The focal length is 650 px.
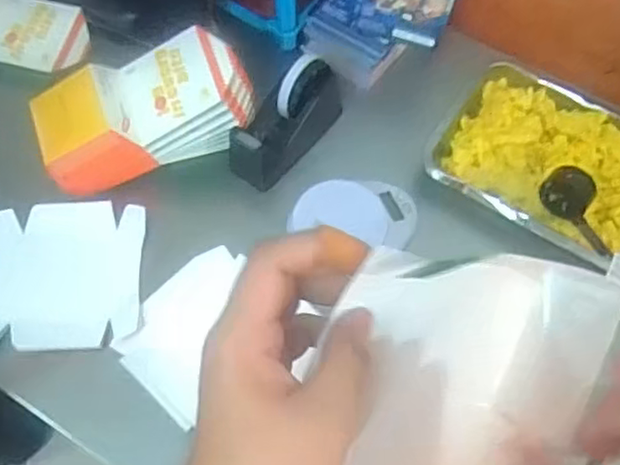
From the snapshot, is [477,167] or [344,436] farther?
[477,167]

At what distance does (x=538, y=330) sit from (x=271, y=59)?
631 millimetres

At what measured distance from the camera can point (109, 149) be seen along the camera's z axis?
28.46 inches

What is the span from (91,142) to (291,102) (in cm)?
22.8

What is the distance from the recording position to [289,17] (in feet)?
2.622

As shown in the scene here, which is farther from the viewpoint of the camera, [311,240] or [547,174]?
[547,174]

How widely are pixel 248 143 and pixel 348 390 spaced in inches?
19.58

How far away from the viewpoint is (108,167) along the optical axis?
0.739 meters

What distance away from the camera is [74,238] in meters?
0.753

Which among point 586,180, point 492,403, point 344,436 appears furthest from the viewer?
point 586,180

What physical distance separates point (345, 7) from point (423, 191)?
9.49 inches

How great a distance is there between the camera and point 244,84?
76.6 cm

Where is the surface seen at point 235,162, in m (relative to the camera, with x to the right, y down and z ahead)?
(-0.091, -0.084, 0.788)

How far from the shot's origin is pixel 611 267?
709mm

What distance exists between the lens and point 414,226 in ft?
2.476

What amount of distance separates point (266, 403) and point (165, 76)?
55.7cm

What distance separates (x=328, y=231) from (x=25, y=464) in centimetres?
142.5

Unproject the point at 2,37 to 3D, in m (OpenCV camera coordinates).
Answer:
(-0.401, -0.255, 0.851)

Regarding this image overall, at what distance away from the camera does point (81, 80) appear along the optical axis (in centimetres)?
73.2

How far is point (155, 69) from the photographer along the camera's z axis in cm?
75.9

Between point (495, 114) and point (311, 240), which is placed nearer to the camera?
point (311, 240)

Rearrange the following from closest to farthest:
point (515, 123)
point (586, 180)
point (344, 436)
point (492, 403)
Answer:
point (344, 436) < point (492, 403) < point (586, 180) < point (515, 123)

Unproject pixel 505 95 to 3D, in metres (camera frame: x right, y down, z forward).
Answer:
(0.238, -0.167, 0.803)
